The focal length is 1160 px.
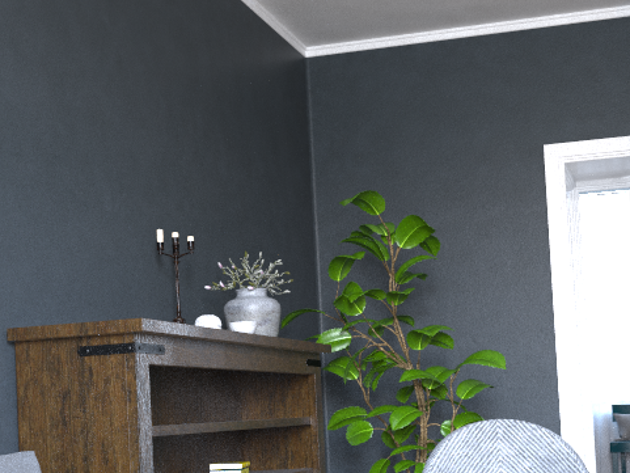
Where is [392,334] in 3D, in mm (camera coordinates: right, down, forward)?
(441, 560, 6599)

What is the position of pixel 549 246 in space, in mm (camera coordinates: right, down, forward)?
(1300, 55, 6389)

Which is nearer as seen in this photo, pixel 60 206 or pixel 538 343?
pixel 60 206

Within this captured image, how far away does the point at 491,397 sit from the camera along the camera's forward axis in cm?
637

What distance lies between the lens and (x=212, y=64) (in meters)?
5.56

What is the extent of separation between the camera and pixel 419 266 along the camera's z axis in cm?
660

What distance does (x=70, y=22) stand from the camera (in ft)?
14.1

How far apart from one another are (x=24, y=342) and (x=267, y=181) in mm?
2626

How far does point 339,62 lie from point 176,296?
2.49 metres

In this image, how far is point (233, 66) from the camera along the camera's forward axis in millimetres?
5824

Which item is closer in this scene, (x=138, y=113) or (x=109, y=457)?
(x=109, y=457)

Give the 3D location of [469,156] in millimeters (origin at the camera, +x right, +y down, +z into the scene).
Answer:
(876, -451, 6599)

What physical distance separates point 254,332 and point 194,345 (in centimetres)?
73

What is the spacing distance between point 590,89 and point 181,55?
243cm

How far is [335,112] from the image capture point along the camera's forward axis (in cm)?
688

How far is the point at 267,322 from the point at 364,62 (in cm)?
244

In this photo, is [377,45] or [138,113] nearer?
[138,113]

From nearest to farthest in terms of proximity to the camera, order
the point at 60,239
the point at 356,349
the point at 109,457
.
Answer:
the point at 109,457 → the point at 60,239 → the point at 356,349

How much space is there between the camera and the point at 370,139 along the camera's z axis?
22.3 ft

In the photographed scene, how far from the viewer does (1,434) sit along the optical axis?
3.59 m

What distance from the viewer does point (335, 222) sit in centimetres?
679

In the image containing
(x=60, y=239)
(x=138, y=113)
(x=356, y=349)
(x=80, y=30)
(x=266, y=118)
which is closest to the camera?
(x=60, y=239)

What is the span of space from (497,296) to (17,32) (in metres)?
3.33
